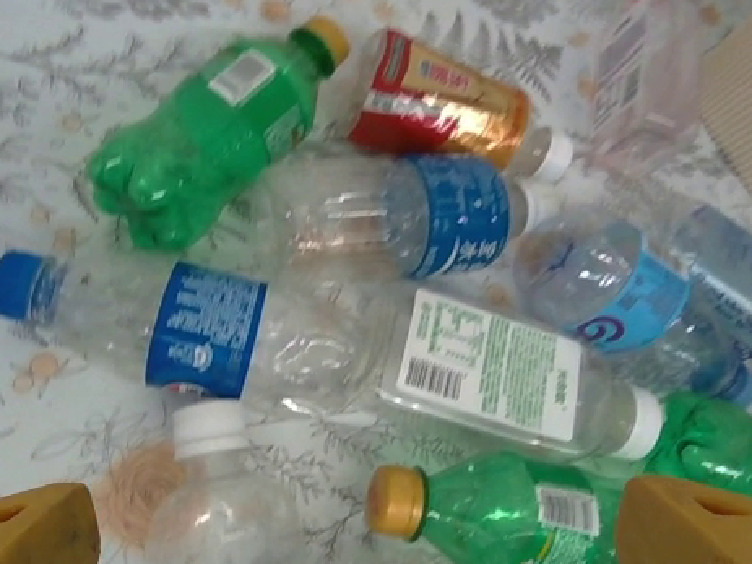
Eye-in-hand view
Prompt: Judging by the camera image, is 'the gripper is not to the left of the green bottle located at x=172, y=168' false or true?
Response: True

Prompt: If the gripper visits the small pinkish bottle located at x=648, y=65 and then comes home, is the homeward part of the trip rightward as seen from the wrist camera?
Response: No

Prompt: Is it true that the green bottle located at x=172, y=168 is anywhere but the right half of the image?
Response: Yes

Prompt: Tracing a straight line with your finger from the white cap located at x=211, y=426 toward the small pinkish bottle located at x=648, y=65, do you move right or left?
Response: Right

